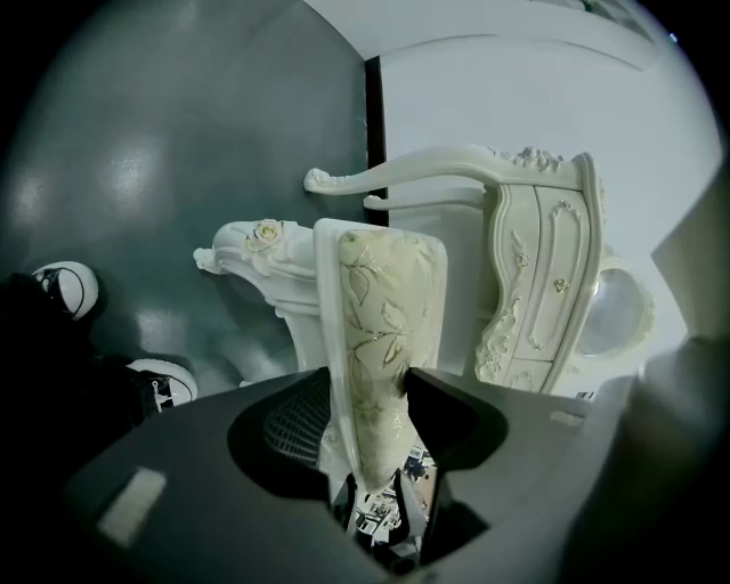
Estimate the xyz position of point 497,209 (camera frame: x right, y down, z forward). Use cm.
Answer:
(26.6, -16.3, 28.0)

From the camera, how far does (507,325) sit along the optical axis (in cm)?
32.8

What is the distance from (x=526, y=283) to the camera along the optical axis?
0.283 metres

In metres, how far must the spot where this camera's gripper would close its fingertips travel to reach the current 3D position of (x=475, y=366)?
0.433

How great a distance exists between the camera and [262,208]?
38.1 cm

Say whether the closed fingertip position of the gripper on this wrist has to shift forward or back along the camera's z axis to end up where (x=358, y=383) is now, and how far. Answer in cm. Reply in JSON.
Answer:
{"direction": "back", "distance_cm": 2.6}

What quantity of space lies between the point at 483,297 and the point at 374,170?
1.919ft

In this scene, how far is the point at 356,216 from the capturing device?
74.5cm

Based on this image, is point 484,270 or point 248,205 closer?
point 248,205

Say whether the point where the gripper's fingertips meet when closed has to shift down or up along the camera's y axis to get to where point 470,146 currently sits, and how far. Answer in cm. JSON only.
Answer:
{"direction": "up", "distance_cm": 35.1}

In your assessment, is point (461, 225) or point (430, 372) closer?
point (430, 372)

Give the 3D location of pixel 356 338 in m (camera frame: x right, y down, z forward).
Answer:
(-0.005, 0.023, 0.081)

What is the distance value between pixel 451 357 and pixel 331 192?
0.940 m

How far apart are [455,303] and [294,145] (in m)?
0.897

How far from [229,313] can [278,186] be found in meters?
0.357

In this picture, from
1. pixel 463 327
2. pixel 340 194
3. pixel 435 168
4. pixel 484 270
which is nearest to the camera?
pixel 435 168

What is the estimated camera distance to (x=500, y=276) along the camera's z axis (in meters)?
0.310

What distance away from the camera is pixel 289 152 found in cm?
40.6

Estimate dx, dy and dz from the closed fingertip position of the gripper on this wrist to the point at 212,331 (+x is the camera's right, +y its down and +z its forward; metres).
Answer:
(-0.355, 0.042, 0.199)

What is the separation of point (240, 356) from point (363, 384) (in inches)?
17.42

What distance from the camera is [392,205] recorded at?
71.0cm

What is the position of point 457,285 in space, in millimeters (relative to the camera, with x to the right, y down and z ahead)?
(425, -18, 743)

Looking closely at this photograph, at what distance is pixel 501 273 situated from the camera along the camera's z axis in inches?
12.03

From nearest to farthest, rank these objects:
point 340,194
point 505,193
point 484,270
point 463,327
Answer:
1. point 505,193
2. point 340,194
3. point 484,270
4. point 463,327

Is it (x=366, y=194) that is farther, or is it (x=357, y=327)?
(x=366, y=194)

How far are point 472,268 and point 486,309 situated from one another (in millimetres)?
197

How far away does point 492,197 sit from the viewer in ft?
1.515
